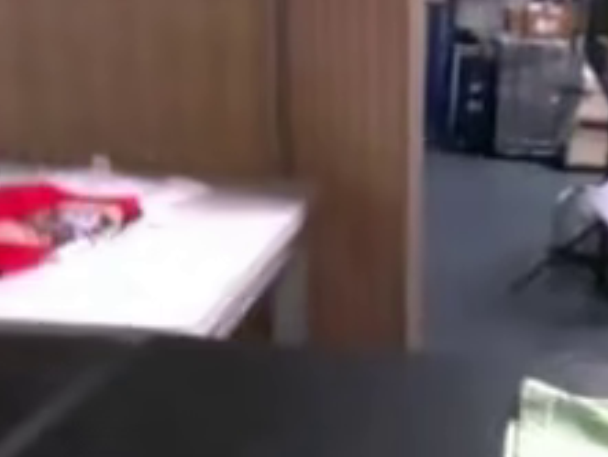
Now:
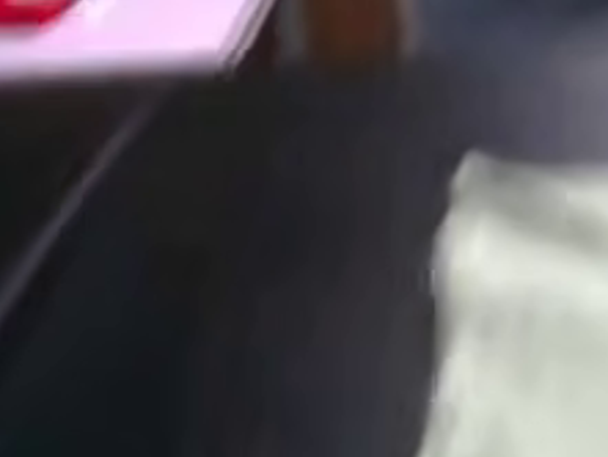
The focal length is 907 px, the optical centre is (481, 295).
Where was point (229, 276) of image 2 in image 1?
out of view
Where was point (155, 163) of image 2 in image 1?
[84, 445]
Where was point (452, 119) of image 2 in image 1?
[465, 429]
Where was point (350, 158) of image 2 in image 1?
out of view
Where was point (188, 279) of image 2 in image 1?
out of view
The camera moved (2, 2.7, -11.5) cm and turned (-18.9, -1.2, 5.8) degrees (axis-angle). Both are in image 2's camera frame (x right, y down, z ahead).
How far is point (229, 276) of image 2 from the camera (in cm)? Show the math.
Same point in image 1: out of view, so can't triangulate
Depth by eye ≈ 45.5 cm
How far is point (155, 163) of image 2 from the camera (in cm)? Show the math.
Same point in image 1: (84, 445)
Lens distortion: small
Without the rotation = (84, 445) rotated by (18.9, 1.2, -5.8) degrees = (111, 182)
Shift in x = 111 - 155 = -44 px
Pixels from centre = 111 - 481 = -370 px
Depth = (focal length * move right - pixels from centre * move ahead) / shift = (907 * 2 - (-370) * (-11.5)) / (-44) = (1814 - 4255) / (-44) = -2441 / (-44) = 55.5 cm
